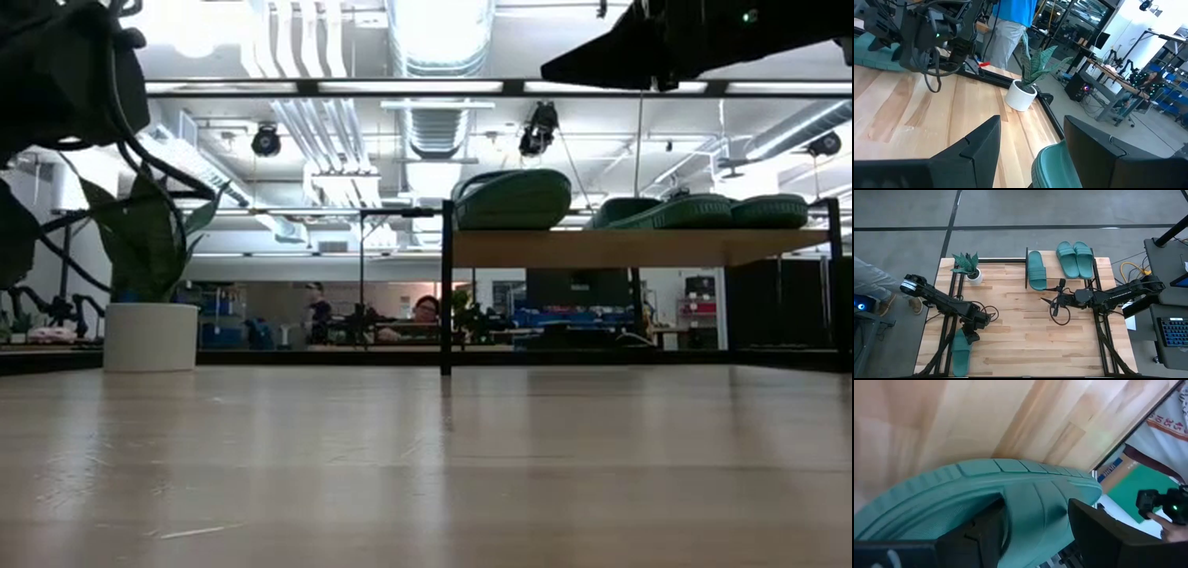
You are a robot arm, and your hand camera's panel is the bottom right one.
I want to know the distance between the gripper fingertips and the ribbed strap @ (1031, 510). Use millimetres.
10 millimetres
